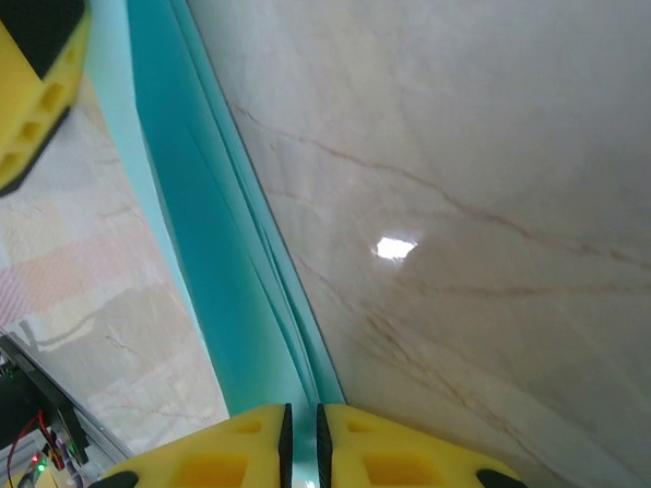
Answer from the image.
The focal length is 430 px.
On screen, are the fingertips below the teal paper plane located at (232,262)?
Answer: yes
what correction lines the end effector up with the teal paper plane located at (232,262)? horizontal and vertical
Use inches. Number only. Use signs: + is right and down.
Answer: -0.6, -1.2
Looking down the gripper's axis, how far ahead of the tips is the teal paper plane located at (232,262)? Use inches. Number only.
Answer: 0.8
